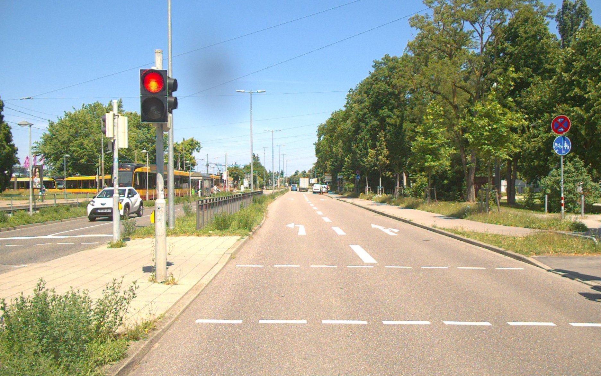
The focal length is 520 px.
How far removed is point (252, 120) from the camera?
41770 millimetres

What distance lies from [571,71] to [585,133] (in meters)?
4.26

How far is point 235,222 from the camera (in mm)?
18672

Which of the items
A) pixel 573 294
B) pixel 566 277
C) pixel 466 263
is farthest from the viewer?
pixel 466 263

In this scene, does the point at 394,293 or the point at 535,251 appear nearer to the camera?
the point at 394,293

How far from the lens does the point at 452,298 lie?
7124mm

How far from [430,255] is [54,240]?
11.3m

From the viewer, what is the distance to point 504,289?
7.67m

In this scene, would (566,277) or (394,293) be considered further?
(566,277)

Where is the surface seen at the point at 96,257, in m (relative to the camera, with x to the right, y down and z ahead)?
(-4.10, 1.34, 10.53)

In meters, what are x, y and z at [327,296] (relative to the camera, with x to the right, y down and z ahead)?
(0.37, 1.44, 7.23)

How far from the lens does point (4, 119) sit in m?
76.1

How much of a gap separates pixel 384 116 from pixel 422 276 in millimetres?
51382

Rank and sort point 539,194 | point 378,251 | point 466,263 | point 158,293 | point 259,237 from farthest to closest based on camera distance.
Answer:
point 539,194
point 259,237
point 378,251
point 466,263
point 158,293

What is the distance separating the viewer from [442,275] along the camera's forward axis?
897cm

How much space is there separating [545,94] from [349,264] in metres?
28.8

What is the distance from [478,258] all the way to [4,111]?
268 ft

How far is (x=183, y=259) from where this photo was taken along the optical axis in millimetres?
10088

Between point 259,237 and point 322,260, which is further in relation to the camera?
point 259,237

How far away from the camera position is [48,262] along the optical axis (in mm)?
10821

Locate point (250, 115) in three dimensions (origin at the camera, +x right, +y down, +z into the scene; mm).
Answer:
(-4031, -5526, 41737)

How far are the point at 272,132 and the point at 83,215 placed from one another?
45583 mm

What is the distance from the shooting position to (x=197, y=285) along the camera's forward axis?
7.69m
